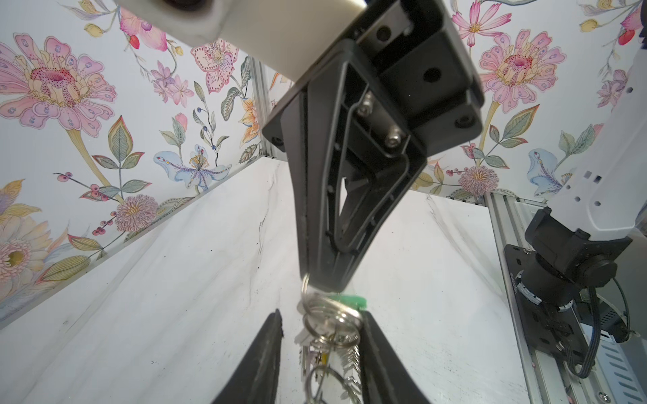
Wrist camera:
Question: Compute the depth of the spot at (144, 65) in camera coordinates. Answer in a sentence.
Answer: From the viewpoint of this photo, the spot at (144, 65) is 0.476 meters away.

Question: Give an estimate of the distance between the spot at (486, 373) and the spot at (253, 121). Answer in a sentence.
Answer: The straight-line distance between the spot at (486, 373) and the spot at (253, 121) is 0.823 meters.

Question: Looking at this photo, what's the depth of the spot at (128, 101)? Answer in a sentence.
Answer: Measured from the camera, the spot at (128, 101) is 0.465 meters away.

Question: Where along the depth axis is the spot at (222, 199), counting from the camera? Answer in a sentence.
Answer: The distance between the lens and the spot at (222, 199) is 0.614 meters.

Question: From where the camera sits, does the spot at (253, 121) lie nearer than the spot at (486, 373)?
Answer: no

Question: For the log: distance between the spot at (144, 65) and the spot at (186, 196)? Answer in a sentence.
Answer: The spot at (144, 65) and the spot at (186, 196) sit about 0.300 meters from each other.

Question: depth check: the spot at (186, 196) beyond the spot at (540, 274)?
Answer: yes

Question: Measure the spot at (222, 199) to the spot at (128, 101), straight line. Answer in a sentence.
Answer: The distance from the spot at (222, 199) to the spot at (128, 101) is 0.275 meters.

